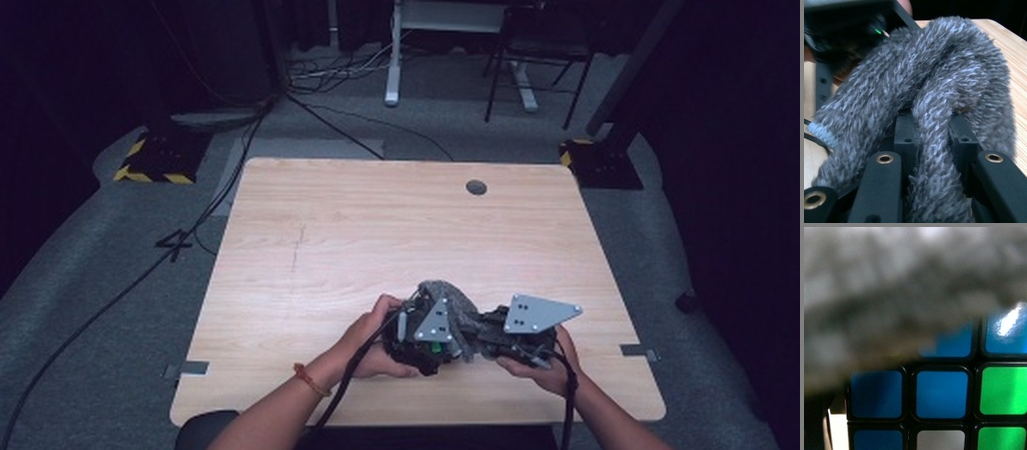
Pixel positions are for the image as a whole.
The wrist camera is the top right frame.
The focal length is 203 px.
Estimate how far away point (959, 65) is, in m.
0.095
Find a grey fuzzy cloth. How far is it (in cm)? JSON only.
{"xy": [923, 87], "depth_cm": 9.4}
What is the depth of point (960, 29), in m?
0.095
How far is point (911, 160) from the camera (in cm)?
7.7
